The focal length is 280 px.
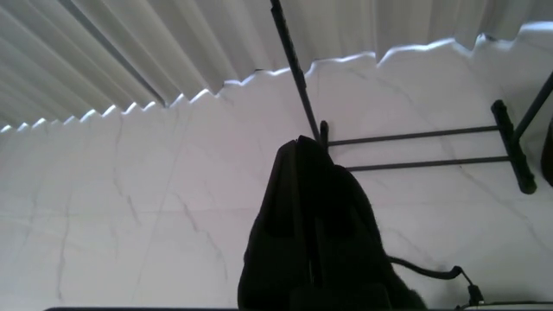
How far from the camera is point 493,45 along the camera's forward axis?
1.337 meters

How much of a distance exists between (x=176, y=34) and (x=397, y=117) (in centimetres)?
111.2

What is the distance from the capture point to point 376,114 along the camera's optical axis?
52.82 inches

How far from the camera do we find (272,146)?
1.415m

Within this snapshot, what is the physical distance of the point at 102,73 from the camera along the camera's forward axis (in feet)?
5.226

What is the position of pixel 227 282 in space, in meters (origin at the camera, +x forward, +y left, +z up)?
(1.127, 0.190, -0.507)

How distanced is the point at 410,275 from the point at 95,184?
5.537 ft

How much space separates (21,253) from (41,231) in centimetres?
14.0

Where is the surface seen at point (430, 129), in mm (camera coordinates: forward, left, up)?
(1221, -678, 120)

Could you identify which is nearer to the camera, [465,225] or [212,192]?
[465,225]

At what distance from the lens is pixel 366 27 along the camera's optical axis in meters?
1.375

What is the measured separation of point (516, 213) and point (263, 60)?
133.2cm

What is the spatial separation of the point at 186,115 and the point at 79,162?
0.766m

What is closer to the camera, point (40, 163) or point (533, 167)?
point (533, 167)

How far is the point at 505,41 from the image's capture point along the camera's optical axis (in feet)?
4.353

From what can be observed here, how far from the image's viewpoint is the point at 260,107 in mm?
1569

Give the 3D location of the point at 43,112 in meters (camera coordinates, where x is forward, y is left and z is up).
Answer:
(1.977, 1.645, 0.314)

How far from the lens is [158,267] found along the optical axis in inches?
49.39

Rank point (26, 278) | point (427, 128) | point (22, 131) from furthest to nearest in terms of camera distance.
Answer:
point (22, 131) > point (26, 278) > point (427, 128)

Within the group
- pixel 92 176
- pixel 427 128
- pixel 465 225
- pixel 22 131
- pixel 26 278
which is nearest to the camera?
pixel 465 225

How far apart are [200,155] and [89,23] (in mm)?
812

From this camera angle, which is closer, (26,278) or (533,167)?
(533,167)

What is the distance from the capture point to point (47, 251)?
148.2cm
